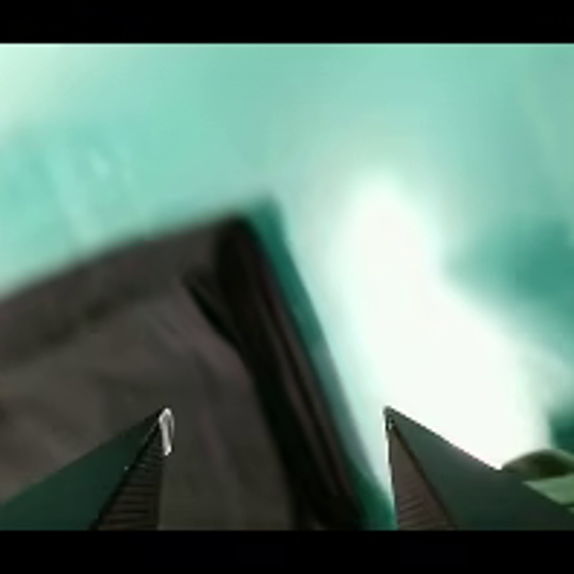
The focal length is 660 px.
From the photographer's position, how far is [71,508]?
0.11 m

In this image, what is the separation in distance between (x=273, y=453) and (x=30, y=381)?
0.15 meters

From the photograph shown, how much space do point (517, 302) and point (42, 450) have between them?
0.876 ft

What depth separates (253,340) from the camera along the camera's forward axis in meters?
0.30

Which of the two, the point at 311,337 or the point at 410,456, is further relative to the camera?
the point at 311,337

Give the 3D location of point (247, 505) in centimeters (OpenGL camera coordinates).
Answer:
(-1.9, -10.8, -32.2)

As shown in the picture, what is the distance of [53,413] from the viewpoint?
1.172ft

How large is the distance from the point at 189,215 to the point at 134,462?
0.559 ft

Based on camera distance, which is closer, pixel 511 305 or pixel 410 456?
pixel 410 456

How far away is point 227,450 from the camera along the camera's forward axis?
1.049 ft

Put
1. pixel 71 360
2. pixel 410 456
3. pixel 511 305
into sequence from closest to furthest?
pixel 410 456 < pixel 511 305 < pixel 71 360

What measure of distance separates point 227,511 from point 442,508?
0.22 metres

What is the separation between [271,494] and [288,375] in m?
0.07

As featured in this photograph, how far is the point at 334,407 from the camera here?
0.29 meters

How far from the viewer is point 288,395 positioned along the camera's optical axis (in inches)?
11.67

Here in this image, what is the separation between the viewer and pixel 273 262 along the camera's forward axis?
0.937 feet

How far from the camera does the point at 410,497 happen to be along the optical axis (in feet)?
0.50

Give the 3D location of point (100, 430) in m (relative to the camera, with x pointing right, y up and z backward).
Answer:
(-0.099, -0.076, -0.344)

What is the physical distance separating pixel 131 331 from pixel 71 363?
48 mm

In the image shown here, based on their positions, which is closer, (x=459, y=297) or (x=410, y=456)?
(x=410, y=456)

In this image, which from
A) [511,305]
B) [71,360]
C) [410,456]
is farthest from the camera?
[71,360]

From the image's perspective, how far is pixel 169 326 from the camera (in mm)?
313

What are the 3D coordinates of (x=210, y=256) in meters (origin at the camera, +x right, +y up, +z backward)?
(-0.034, 0.014, -0.294)
